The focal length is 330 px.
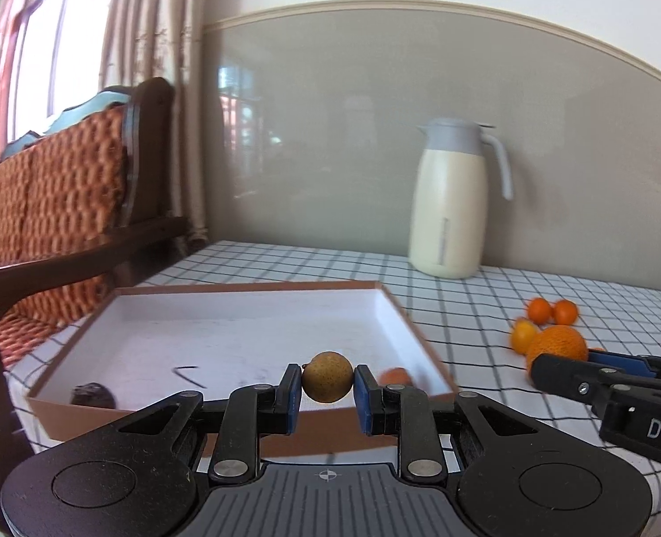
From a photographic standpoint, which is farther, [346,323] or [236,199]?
[236,199]

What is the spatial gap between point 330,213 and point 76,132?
0.687 meters

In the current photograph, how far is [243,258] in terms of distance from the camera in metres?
0.629

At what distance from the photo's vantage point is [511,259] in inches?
25.37

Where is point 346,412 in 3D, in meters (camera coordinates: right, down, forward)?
(0.010, 0.091, 0.196)

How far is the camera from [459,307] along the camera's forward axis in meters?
0.451

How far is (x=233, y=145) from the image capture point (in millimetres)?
720

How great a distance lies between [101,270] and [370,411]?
0.548m

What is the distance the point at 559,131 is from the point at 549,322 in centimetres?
43.8

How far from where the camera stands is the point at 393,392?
9.8 centimetres

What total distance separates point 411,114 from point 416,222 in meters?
0.240

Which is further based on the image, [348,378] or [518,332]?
[518,332]

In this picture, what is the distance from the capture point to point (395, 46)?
1.886ft

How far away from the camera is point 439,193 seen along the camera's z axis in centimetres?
51.9

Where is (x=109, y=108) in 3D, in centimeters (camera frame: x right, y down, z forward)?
(-52.2, -39.5, 59.5)

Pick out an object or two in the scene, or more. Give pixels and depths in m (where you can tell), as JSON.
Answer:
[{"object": "small orange-brown fruit", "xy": [394, 377]}, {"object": "small brown-yellow round fruit", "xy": [327, 377], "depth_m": 0.136}, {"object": "dark fruit", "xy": [92, 394], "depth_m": 0.203}, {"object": "orange", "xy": [556, 343]}]

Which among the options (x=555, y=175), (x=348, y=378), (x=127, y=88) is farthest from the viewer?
(x=127, y=88)

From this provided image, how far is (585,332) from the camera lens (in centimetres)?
36.8
